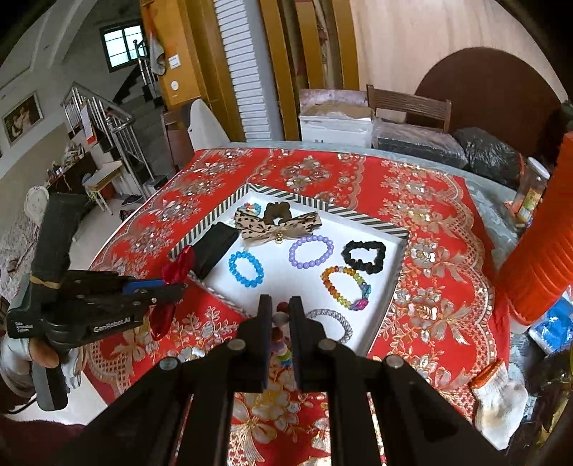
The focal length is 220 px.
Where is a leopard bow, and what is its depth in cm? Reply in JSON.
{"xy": [253, 228], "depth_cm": 36.4}
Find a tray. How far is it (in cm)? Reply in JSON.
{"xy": [355, 329], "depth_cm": 24.9}
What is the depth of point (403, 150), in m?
0.565
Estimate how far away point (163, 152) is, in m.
2.363
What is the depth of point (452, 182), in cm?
42.3
